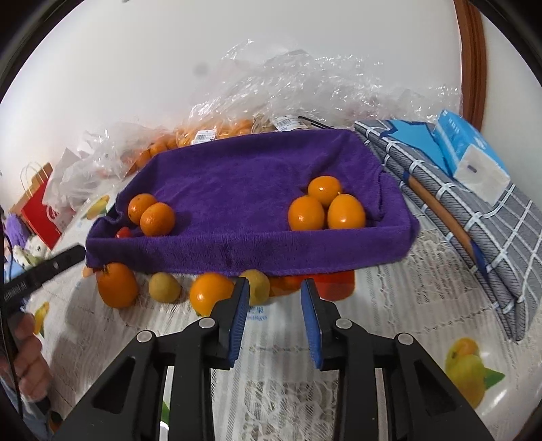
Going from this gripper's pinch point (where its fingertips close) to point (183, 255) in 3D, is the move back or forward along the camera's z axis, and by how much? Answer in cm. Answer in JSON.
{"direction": "forward", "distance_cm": 2.8}

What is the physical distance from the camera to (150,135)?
1.178 ft

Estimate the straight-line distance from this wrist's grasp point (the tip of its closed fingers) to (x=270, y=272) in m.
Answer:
0.030

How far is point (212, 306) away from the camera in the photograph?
0.419 feet

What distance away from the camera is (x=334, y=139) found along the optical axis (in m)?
0.263

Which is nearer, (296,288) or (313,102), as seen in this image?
(296,288)

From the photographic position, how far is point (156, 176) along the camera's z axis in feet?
0.966

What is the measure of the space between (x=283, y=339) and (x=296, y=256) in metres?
0.059

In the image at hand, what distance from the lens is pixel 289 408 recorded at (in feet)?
0.302

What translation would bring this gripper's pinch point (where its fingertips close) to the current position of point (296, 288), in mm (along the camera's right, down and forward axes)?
(15, 7, 26)

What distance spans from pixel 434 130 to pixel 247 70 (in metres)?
0.384

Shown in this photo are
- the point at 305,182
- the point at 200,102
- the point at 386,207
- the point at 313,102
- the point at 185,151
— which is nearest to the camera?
the point at 386,207

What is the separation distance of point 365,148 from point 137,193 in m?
0.320

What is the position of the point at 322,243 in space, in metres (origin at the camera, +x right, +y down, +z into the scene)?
(0.033, 0.009, 0.141)

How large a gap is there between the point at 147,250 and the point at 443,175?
30.1 cm

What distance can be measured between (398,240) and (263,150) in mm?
231

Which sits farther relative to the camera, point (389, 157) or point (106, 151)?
point (106, 151)

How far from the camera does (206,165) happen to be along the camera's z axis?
305mm

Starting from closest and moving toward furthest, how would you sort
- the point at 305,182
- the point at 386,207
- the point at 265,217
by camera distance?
the point at 386,207, the point at 265,217, the point at 305,182

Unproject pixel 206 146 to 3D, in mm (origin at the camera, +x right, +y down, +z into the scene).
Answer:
(-110, -135, 301)

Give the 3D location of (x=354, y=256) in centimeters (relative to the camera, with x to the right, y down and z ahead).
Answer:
(5.8, 1.9, 14.5)

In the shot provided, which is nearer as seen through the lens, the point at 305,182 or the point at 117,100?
the point at 305,182

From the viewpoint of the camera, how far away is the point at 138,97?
36.7 cm

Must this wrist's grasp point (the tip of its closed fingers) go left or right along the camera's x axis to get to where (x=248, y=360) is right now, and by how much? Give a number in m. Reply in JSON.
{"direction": "left", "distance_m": 0.019}

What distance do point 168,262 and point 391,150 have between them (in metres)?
0.261

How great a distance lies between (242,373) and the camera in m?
0.112

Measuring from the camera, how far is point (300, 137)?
0.281 meters
